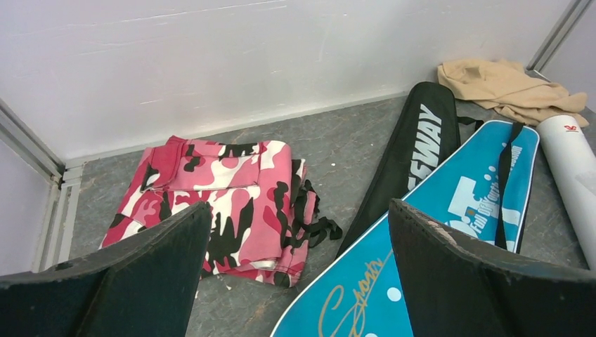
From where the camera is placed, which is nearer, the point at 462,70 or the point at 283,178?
the point at 283,178

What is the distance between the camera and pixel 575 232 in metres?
0.500

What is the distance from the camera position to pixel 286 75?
62.0 cm

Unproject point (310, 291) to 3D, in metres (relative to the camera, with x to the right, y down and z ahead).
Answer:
(0.010, 0.156, 0.387)

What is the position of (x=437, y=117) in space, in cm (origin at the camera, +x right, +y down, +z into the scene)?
(28.4, -10.9, 63.8)

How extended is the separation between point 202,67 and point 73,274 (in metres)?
0.547

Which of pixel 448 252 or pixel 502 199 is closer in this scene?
pixel 448 252

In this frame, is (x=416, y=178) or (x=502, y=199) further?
(x=416, y=178)

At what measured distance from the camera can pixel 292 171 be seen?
0.540 meters

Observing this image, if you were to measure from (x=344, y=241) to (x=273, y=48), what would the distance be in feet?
1.224

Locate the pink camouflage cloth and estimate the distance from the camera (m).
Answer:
[217, 196], 0.493 m

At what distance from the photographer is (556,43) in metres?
0.764

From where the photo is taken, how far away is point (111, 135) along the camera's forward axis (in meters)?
0.599

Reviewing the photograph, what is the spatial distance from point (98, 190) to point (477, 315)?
62.7 centimetres

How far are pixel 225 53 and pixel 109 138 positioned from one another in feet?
0.958

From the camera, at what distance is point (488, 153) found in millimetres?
553

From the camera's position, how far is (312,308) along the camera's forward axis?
1.225 ft

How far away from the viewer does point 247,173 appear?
51.5cm
